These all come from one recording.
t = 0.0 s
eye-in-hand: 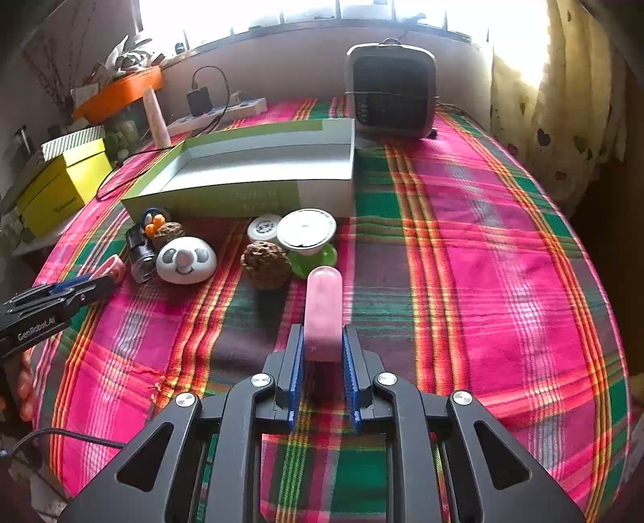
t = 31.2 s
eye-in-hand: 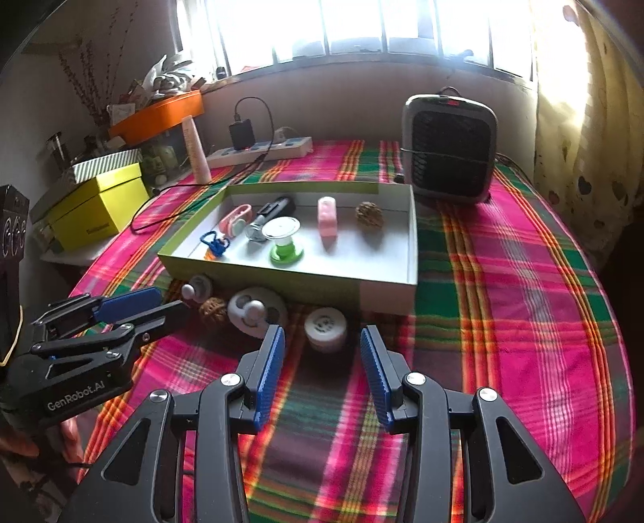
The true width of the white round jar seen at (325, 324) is 2.8 cm.
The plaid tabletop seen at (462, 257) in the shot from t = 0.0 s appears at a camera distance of 15.5 cm.
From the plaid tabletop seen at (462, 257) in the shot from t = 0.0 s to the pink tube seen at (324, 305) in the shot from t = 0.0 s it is 11.0 cm.
